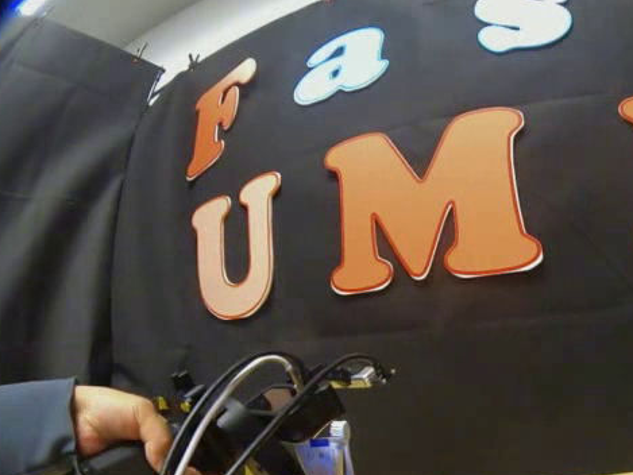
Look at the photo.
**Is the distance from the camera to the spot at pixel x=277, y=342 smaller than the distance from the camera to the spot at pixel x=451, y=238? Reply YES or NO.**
NO

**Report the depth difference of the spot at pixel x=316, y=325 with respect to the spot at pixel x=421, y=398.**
About 14.8 cm

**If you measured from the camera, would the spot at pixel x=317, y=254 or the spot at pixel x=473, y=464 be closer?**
The spot at pixel x=473, y=464

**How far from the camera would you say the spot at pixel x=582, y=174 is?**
About 53.3 cm

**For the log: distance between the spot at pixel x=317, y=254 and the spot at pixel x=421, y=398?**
About 34.3 cm

